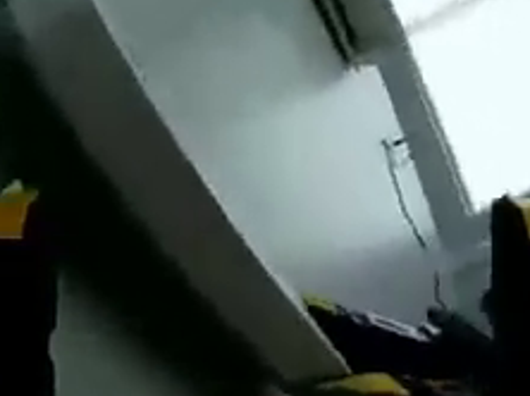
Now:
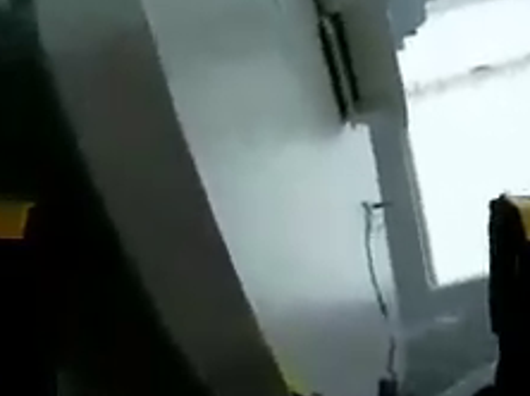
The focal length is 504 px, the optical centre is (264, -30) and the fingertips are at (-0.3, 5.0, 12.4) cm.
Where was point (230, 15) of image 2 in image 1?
out of view
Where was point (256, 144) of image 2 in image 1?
[256, 105]
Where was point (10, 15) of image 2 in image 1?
out of view
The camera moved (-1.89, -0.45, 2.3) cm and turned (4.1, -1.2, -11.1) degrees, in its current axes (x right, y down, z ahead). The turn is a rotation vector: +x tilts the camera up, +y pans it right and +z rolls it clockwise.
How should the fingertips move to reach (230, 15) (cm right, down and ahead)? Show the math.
Match in image 1: out of view, so can't triangulate
Depth ≈ 38.7 cm
Right of the camera = (x - centre x) · depth / focal length = (230 - 264) · 38.7 / 504 = -2.6 cm
Down from the camera = (y - centre y) · depth / focal length = (15 - (-30)) · 38.7 / 504 = 3.5 cm
Offset = (right, down, depth) - fingertips = (-2.6, 3.5, 38.7) - (-0.3, 5.0, 12.4) = (-2.3, -1.5, 26.3) cm
Between the fingers? no
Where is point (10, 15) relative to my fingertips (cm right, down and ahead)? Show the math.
Match in image 1: out of view, so can't triangulate
Depth ≈ 13.6 cm
Right of the camera ≈ -7.6 cm
Down from the camera ≈ 1.3 cm
Offset = (right, down, depth) - fingertips = (-7.6, 1.3, 13.6) - (-0.3, 5.0, 12.4) = (-7.3, -3.7, 1.2) cm
Between the fingers? no
